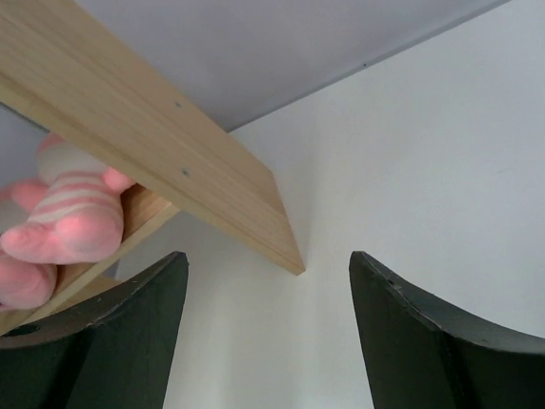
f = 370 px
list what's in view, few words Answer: wooden shelf, pink and white plush, black gripper fingers, pale wall
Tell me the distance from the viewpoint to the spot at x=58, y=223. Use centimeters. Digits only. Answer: 33.1
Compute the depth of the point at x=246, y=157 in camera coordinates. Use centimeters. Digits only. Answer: 55.5
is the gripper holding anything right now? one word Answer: no
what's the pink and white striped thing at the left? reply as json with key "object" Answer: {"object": "plush toy"}
